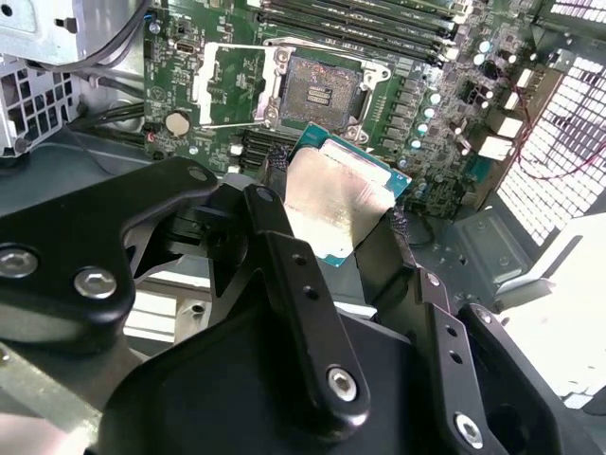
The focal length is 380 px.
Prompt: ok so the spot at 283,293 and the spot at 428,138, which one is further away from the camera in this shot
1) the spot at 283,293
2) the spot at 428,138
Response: 2) the spot at 428,138

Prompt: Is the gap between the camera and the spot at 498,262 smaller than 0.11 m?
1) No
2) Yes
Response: 1) No

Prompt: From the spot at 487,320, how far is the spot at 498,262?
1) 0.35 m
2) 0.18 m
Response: 2) 0.18 m

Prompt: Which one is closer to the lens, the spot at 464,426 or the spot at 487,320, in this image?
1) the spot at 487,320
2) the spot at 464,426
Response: 2) the spot at 464,426

